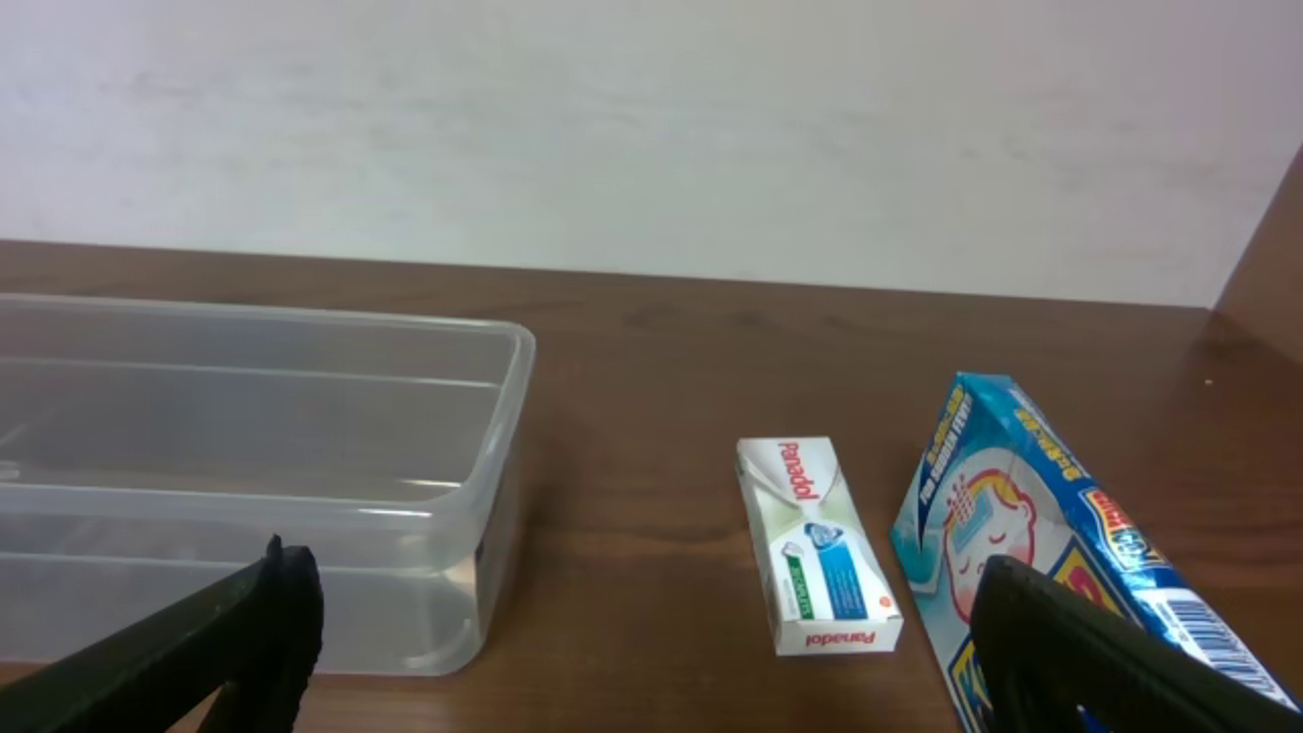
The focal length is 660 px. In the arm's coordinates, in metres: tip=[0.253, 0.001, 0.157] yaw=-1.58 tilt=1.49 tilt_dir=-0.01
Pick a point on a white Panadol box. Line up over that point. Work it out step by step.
White Panadol box: pixel (817, 548)
Going straight down, the gripper lands: below the image
Error right in the image ≈ 0.078 m
Error up in the image ≈ 0.152 m
Image right, in the arm's axes = (cos(yaw), sin(yaw)) = (cos(-1.58), sin(-1.58)) = (-0.009, -1.000)
Image up, in the arm's axes = (-sin(yaw), cos(yaw)) = (1.000, -0.009)
Move = error right × image right + error up × image up = 0.078 × (-0.009, -1.000) + 0.152 × (1.000, -0.009) = (0.151, -0.079) m
Goal = tip + move = (0.253, 0.001) + (0.151, -0.079) = (0.404, -0.078) m
Length of the move = √(0.151² + (-0.079)²) = 0.170 m
Lined up before moving (within 0.02 m)? 0.170 ≥ 0.02, so no
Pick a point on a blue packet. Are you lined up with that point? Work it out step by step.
Blue packet: pixel (1059, 550)
Going straight down, the gripper lands: below the image
Error right in the image ≈ 0.140 m
Error up in the image ≈ 0.097 m
Image right, in the arm's axes = (cos(yaw), sin(yaw)) = (cos(-1.58), sin(-1.58)) = (-0.009, -1.000)
Image up, in the arm's axes = (-sin(yaw), cos(yaw)) = (1.000, -0.009)
Move = error right × image right + error up × image up = 0.140 × (-0.009, -1.000) + 0.097 × (1.000, -0.009) = (0.096, -0.141) m
Goal = tip + move = (0.253, 0.001) + (0.096, -0.141) = (0.349, -0.140) m
Length of the move = √(0.096² + (-0.141)²) = 0.171 m
Lined up (within 0.02 m)? 0.171 ≥ 0.02, so no
